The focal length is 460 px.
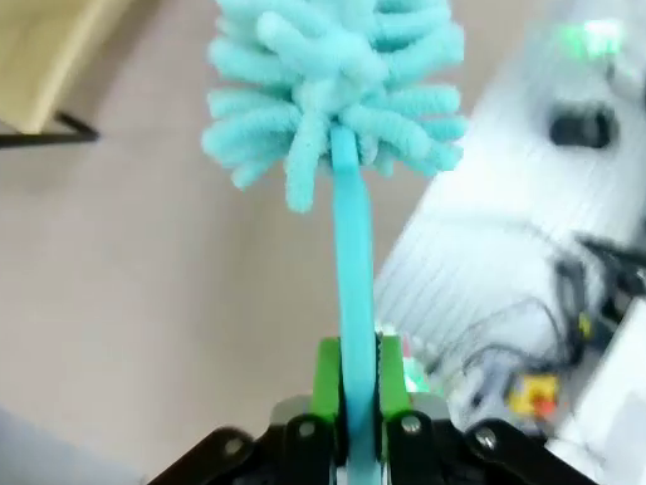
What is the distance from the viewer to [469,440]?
0.10 m

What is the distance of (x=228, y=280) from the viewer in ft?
1.74

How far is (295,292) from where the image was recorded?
0.55 m

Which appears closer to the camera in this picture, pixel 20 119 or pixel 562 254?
pixel 20 119

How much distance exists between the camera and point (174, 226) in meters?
0.51

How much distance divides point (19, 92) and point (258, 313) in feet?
1.20

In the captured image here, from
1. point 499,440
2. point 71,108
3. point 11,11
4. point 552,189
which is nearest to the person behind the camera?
point 499,440

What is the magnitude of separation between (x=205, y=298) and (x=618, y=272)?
72.8cm

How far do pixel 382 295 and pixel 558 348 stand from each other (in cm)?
39.6

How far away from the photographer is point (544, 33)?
0.67 meters

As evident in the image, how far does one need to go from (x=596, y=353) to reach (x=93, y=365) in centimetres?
87.9

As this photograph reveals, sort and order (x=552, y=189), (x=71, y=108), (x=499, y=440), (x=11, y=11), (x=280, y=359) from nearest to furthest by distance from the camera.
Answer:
(x=499, y=440), (x=11, y=11), (x=71, y=108), (x=280, y=359), (x=552, y=189)

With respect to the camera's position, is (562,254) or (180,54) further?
(562,254)

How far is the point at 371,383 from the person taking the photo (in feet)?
0.40

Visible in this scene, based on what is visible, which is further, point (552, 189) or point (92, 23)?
point (552, 189)

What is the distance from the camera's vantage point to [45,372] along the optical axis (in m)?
0.52

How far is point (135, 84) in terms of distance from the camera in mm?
465

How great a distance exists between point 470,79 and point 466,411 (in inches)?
23.22

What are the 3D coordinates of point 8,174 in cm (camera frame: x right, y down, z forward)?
(-38.1, -8.3, 45.7)

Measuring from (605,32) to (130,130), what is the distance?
0.75 meters

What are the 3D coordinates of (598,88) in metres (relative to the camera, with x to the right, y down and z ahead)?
(0.507, -0.288, 0.704)

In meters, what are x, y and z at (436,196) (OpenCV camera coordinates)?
(0.179, -0.073, 0.704)

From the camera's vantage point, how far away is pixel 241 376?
56.2 centimetres
